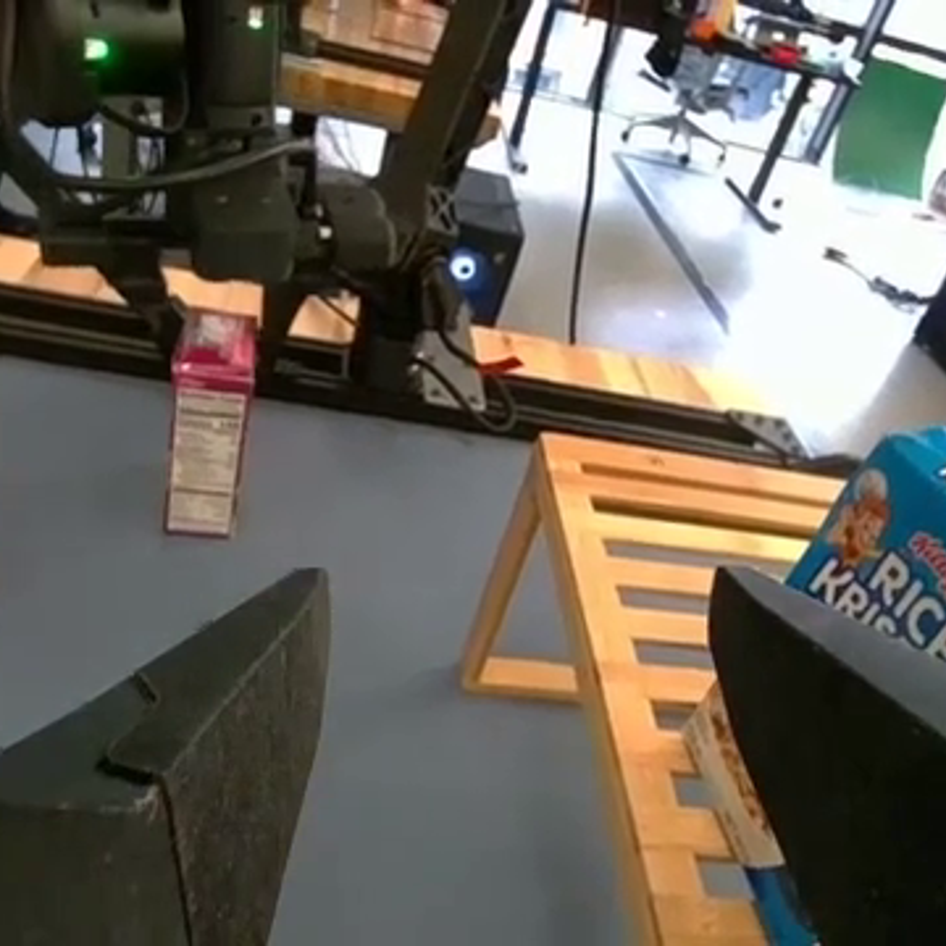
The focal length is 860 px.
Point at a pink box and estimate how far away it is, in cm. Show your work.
Position in the image: (208, 424)
Edges: (194, 535), (219, 313)
Apparent size = sqrt((219 - 194)^2 + (535 - 313)^2) = 223 px
Real size: about 13.4 cm
Distance = focal length * real size / apparent size = 860 * 13.4 / 223 = 51.7 cm
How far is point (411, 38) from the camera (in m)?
1.727
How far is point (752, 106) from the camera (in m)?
4.174
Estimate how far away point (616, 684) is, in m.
0.285
